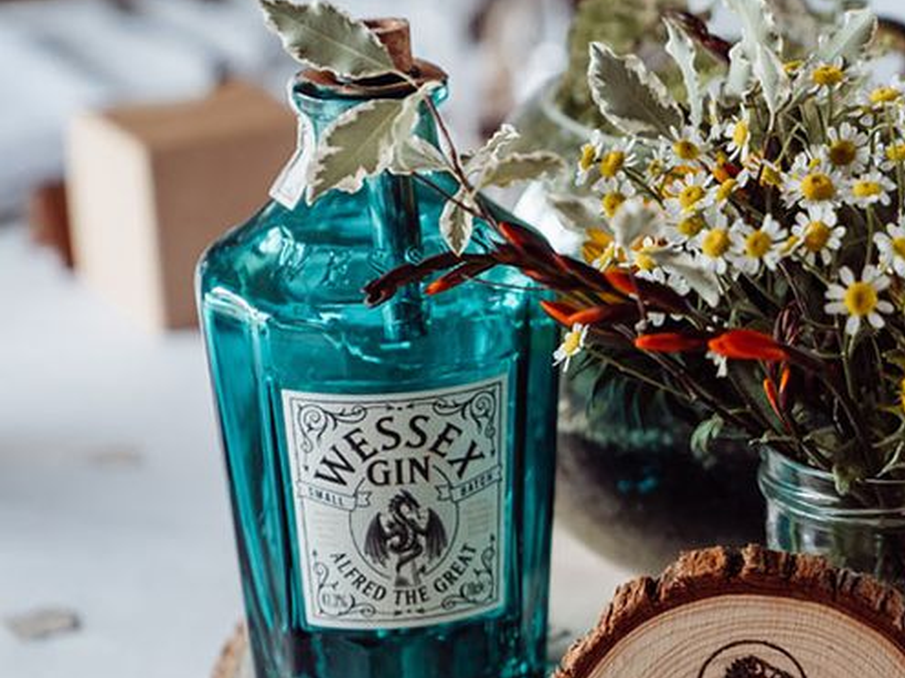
To pick up the kraft paper box, how wide is it across?
[a] 0.038 metres
[b] 0.077 metres
b
Please tell me the depth of the teal glass gin bottle as seen from the camera.
[a] 0.832 metres
[b] 1.629 metres
a
Estimate the distance from the camera to the kraft paper box.
[a] 1.220 metres
[b] 0.700 metres
a
